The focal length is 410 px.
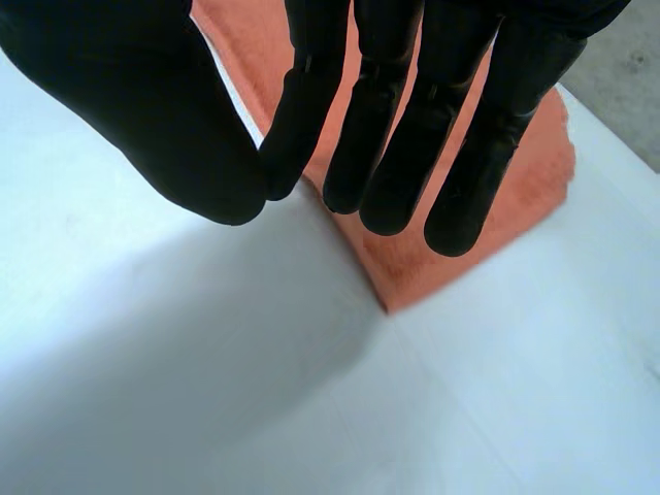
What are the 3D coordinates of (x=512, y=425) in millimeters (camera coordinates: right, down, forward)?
(89, 87, 194)

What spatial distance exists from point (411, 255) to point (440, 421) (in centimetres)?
8.6

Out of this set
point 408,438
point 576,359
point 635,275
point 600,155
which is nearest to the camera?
point 408,438

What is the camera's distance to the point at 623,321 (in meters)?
0.282

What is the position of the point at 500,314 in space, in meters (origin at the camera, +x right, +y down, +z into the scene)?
(0.100, 0.040, 0.231)

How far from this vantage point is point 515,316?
23.5cm

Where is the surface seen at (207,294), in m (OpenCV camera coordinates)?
(-0.052, 0.022, 0.178)

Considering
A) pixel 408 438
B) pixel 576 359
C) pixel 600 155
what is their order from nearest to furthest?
pixel 408 438 < pixel 576 359 < pixel 600 155

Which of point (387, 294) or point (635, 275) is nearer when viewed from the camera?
point (387, 294)

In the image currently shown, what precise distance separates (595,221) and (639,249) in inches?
2.11

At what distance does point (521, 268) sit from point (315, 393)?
165mm

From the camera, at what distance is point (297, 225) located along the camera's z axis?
0.207 m

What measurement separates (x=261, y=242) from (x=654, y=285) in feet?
1.103

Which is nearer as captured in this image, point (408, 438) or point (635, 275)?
point (408, 438)

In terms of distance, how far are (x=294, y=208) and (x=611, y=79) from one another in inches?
21.84

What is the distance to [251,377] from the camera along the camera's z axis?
16.8cm

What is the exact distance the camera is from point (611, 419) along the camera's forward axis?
22.2 centimetres

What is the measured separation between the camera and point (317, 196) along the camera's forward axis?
0.219 meters

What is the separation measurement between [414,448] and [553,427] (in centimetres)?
8.1

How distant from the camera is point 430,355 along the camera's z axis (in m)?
0.199

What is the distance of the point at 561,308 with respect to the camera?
0.258 m

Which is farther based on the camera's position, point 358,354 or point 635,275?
point 635,275

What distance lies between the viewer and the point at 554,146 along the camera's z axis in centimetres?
40.8
